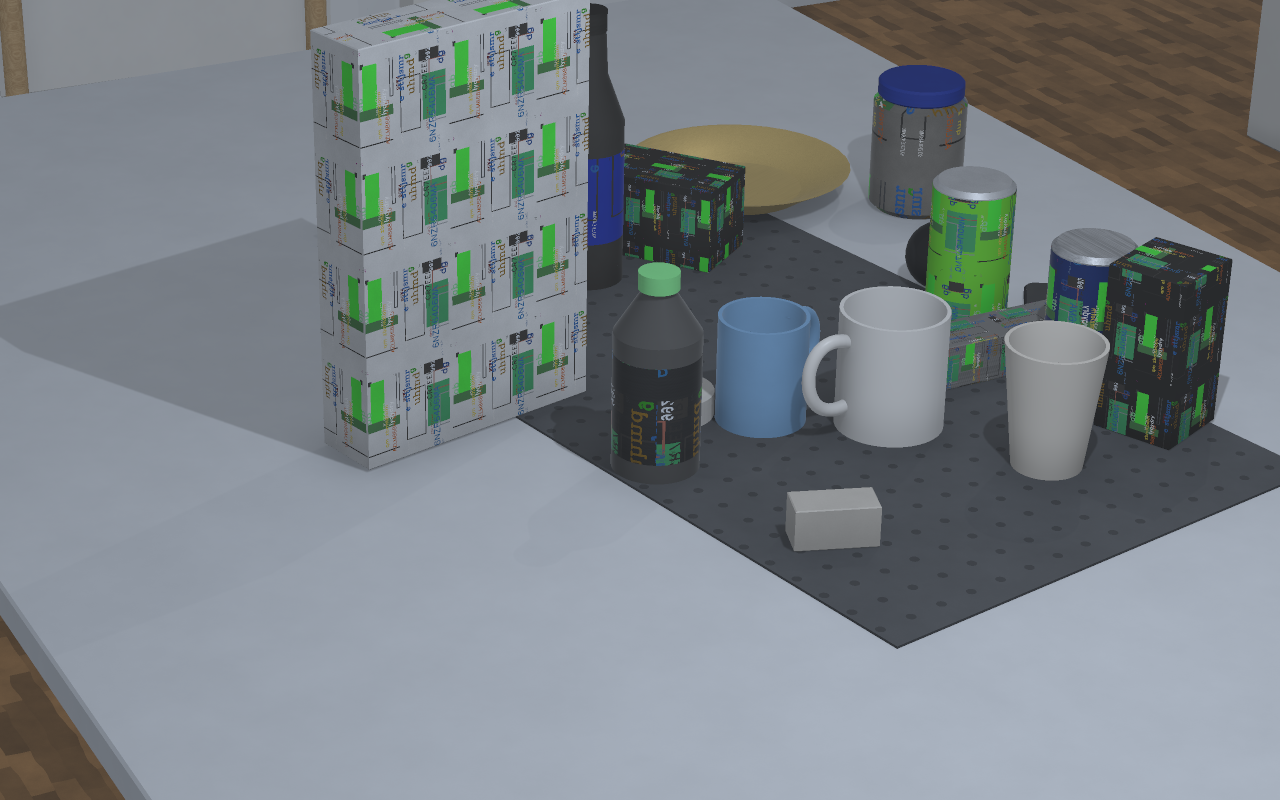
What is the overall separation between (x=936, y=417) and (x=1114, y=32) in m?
3.281

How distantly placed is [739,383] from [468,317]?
0.671 ft

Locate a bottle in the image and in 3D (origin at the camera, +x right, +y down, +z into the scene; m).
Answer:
[656, 382], at (0.012, -0.012, 1.988)

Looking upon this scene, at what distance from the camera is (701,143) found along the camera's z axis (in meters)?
2.595

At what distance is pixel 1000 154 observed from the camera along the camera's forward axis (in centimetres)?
263.0

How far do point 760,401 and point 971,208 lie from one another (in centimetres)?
26.2

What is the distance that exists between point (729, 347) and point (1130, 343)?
0.963 ft

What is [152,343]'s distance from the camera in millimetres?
2226

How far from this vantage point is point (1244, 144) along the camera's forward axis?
4718 mm

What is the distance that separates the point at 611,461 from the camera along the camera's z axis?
2045 mm

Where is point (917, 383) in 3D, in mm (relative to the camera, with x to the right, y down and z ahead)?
(202, -12, 2063)

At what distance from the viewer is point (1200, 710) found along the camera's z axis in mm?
1769

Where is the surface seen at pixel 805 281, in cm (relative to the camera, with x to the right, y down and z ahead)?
(13.7, -9.8, 235.3)

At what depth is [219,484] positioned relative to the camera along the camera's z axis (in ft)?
6.615

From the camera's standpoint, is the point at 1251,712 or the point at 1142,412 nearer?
the point at 1251,712

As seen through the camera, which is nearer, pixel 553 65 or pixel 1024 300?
pixel 553 65

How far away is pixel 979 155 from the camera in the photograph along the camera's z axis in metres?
2.627

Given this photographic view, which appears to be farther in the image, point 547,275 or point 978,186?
point 978,186
